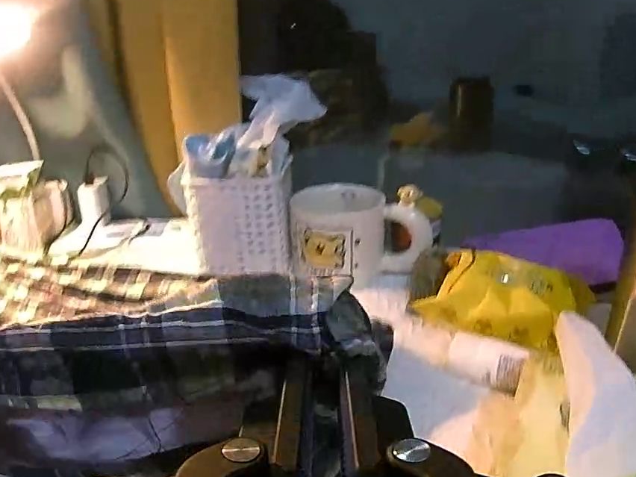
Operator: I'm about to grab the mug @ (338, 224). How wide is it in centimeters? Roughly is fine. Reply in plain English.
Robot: About 14 cm, judging by the image.
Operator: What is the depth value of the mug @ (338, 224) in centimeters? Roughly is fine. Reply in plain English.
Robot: 43 cm, roughly.
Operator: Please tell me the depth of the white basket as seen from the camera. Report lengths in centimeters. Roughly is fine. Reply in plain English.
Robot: Roughly 44 cm.
